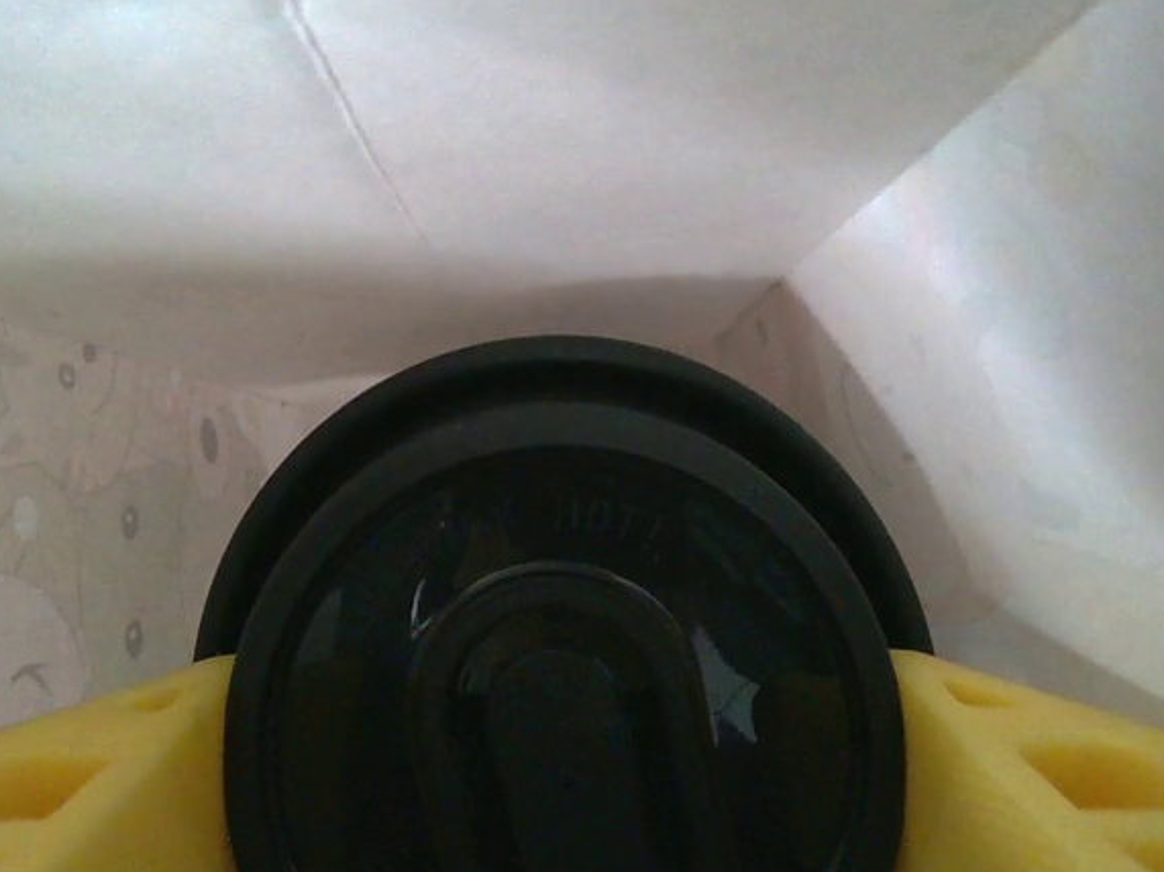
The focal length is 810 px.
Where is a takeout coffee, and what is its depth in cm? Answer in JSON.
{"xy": [559, 593], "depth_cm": 7.8}
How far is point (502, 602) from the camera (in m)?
0.078
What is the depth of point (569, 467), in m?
0.079
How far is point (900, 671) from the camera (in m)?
0.085
